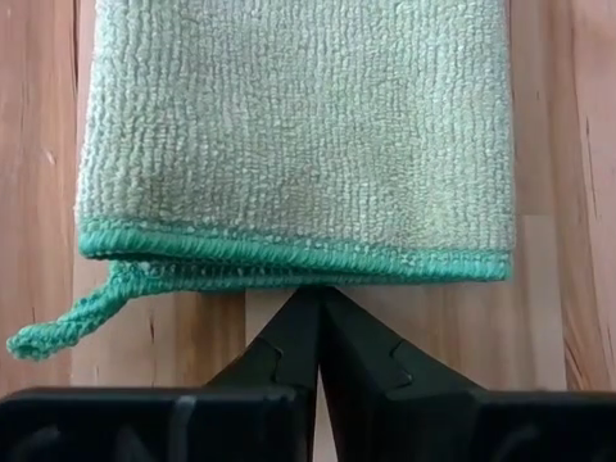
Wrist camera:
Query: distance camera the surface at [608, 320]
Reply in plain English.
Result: From the viewpoint of this photo, the surface at [608, 320] is 11.9 cm away.
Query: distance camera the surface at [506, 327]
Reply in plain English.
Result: From the viewpoint of this photo, the surface at [506, 327] is 11.5 cm away.
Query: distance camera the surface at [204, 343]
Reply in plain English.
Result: From the viewpoint of this photo, the surface at [204, 343] is 10.4 cm away.
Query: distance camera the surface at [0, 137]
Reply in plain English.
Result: From the viewpoint of this photo, the surface at [0, 137] is 10.0 cm away.
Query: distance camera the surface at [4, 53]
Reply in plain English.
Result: From the viewpoint of this photo, the surface at [4, 53] is 10.1 cm away.
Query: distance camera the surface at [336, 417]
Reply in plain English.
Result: From the viewpoint of this photo, the surface at [336, 417] is 8.4 cm away.
